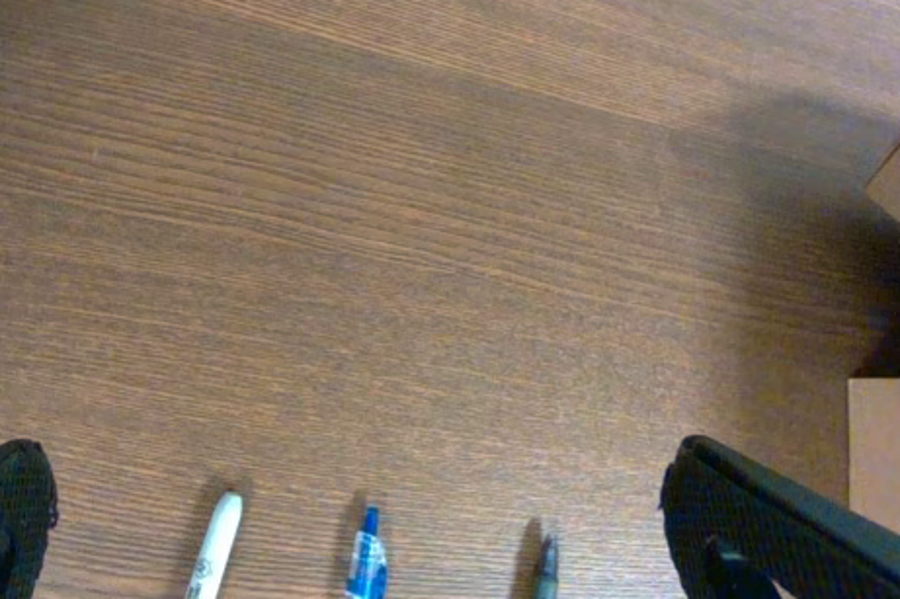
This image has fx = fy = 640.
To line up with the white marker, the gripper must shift left.
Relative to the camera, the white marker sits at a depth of 25 cm.
